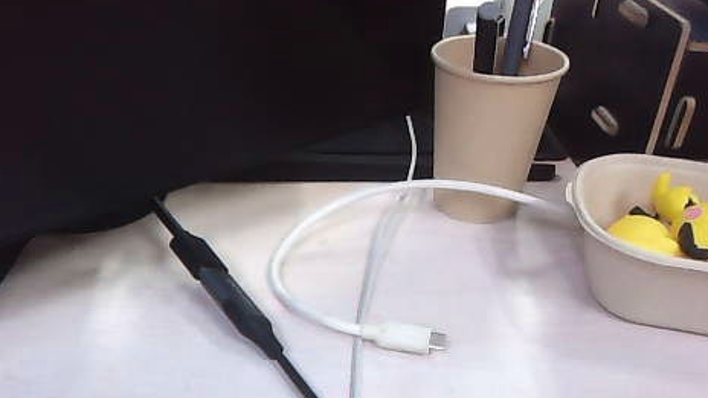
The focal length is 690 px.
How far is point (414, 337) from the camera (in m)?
0.31
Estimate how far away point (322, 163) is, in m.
0.44
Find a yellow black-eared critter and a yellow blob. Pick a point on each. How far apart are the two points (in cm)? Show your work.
Yellow black-eared critter: at (696, 223), depth ≈ 33.3 cm
Yellow blob: at (644, 235), depth ≈ 33.4 cm
Offset across the image ≈ 2.5 cm
Depth offset = 33.4 − 33.3 = 0.1 cm
Distance = √(offset across the image² + depth offset²) = √(2.5² + 0.1²) = 2.5 cm
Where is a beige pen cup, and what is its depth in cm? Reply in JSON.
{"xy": [495, 104], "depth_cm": 36.2}
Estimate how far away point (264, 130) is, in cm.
35.5
